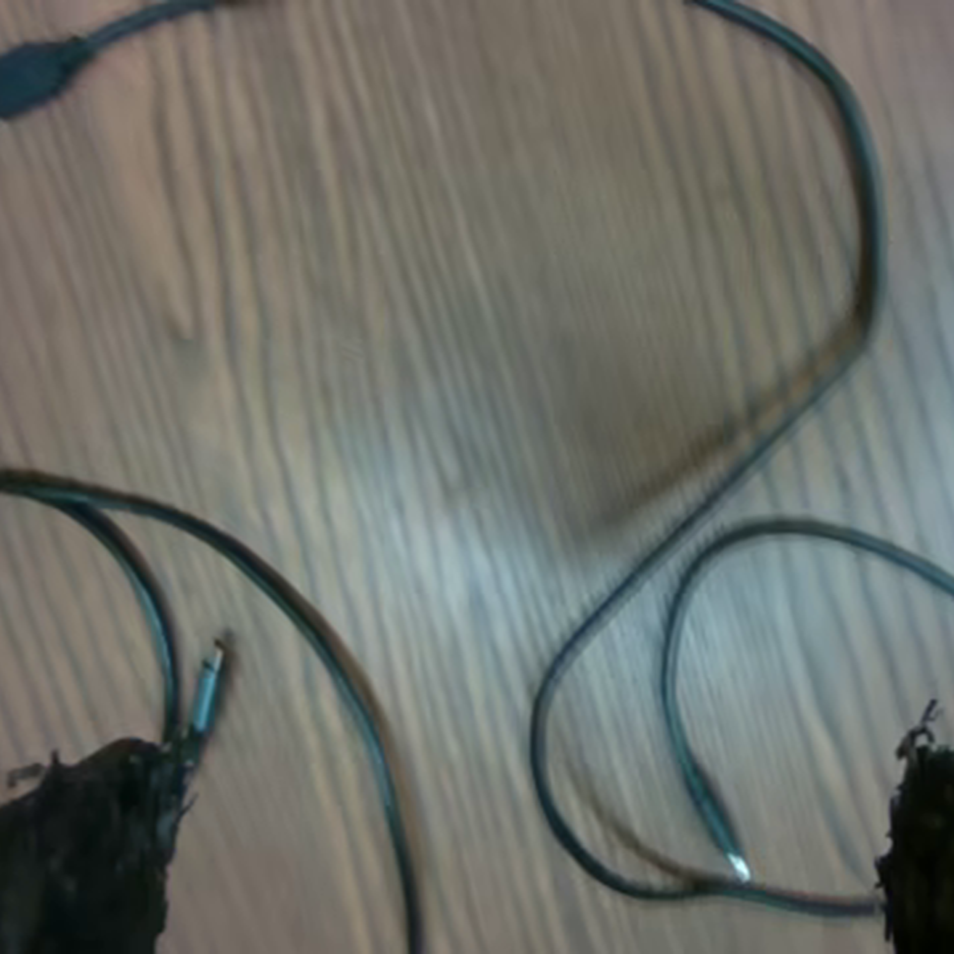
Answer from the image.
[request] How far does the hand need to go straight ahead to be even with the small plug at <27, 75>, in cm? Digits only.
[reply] 22.8
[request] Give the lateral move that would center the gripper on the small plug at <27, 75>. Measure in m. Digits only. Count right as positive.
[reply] -0.167
